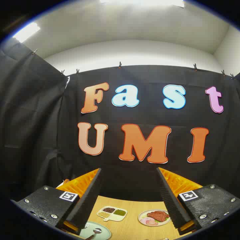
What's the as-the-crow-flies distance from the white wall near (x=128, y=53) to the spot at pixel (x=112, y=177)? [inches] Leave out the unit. 59.5
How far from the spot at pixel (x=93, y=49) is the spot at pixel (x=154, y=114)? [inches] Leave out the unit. 56.1
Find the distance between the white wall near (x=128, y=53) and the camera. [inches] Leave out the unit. 43.1
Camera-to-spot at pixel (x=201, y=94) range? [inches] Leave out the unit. 27.3
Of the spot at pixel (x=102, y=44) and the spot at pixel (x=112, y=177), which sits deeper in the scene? spot at pixel (x=102, y=44)
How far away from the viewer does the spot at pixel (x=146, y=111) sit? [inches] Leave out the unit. 31.8
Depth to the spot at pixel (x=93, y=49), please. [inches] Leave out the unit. 49.9
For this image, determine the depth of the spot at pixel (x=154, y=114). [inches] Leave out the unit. 30.8
